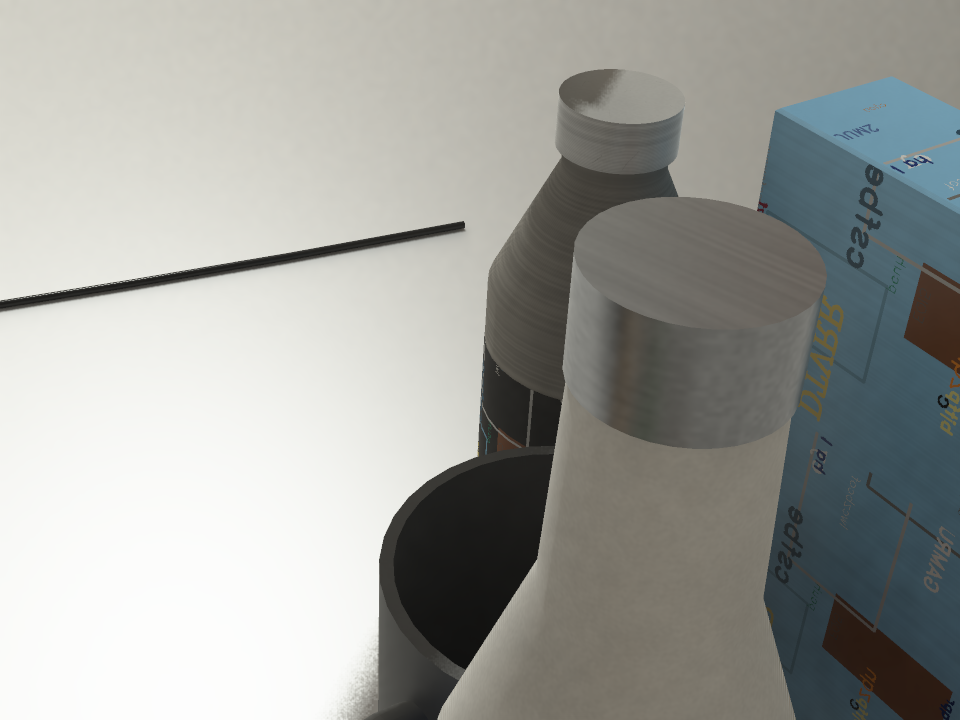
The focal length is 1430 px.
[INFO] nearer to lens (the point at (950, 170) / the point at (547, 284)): The point at (950, 170)
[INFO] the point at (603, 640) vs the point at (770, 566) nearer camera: The point at (603, 640)
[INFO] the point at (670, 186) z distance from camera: 0.348m
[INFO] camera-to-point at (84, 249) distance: 0.601m
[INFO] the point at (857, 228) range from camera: 0.308m
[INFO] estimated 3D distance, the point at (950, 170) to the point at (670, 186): 0.073m
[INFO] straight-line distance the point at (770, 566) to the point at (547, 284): 0.095m
